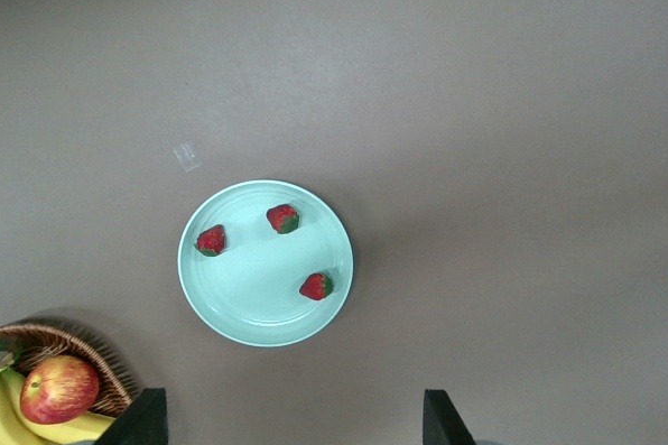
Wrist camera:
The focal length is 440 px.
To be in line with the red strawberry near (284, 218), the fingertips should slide 1.3 in to the left.
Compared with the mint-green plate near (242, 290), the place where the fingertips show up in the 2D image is lower.
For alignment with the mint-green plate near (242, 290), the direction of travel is left.
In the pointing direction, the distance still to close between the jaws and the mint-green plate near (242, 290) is 13.8 in.
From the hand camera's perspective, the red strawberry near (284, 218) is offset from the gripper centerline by 2.1 in up.
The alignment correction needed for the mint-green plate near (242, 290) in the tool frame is 3.4 in to the left and 1.4 in down.
